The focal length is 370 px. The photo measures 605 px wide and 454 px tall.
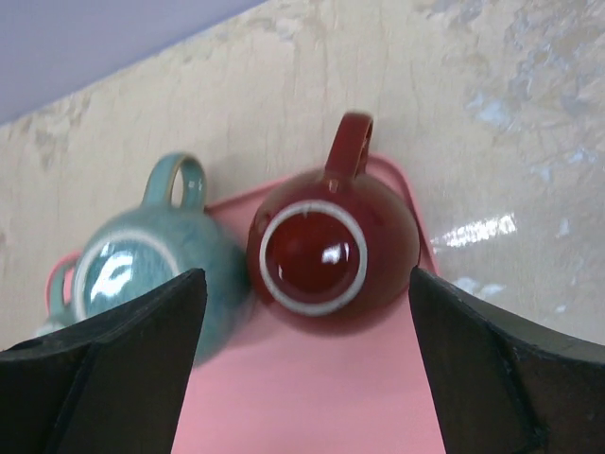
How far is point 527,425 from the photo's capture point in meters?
0.068

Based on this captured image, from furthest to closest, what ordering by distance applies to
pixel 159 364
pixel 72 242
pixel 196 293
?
pixel 72 242 → pixel 196 293 → pixel 159 364

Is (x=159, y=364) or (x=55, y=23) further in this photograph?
(x=55, y=23)

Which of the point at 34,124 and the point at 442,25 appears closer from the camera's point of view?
the point at 442,25

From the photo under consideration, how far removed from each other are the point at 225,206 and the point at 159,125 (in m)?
0.097

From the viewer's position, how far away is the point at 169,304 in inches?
4.37

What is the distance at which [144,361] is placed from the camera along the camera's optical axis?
9.4 cm

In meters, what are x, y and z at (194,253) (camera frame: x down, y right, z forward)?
(0.011, -0.063, 0.203)

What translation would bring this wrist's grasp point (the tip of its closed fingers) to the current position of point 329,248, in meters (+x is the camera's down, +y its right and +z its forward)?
(-0.010, 0.011, 0.031)

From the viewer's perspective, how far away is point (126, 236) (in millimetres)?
206

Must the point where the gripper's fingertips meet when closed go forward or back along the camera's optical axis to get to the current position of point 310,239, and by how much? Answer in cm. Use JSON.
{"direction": "forward", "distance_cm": 3.3}

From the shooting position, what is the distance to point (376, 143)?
0.269m

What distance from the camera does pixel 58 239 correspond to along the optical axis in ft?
1.058

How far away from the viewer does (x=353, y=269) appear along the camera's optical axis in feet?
0.589

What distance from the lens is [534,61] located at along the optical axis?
25.0cm

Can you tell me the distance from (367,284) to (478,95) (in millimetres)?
167

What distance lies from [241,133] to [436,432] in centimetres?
25.6

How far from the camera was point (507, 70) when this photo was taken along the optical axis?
0.832 feet

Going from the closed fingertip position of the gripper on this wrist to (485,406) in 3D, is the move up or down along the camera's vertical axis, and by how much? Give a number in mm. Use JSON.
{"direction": "down", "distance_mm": 22}

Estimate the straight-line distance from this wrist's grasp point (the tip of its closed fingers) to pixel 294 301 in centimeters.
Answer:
4.1

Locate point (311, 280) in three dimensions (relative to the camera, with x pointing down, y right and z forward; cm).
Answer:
(2.3, 0.1, 18.3)

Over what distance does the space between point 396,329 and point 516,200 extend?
0.119 meters

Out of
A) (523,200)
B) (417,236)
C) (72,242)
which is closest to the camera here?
(417,236)

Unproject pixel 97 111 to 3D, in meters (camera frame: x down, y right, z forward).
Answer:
(-0.107, -0.186, 0.323)

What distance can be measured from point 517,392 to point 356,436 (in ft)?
0.706

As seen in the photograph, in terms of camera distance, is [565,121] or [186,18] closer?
[565,121]

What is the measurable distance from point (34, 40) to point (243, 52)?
15.2 cm
